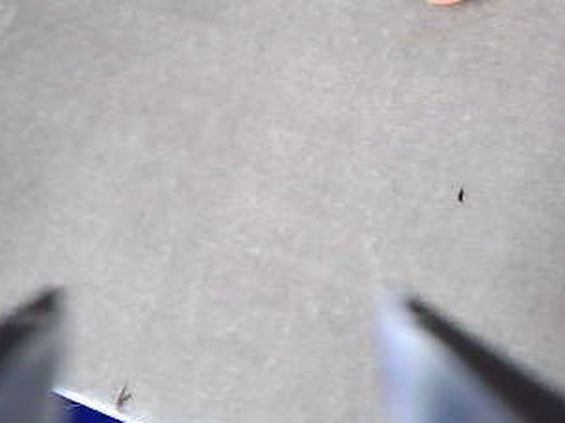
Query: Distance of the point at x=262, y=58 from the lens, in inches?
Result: 14.9 inches
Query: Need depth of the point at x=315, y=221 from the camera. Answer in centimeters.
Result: 35.6 centimeters
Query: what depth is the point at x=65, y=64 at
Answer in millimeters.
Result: 395 millimeters
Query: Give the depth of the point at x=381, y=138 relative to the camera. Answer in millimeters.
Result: 360 millimeters
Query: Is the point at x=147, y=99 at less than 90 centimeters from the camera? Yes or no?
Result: yes
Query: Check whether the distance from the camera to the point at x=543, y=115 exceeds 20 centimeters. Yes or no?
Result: yes
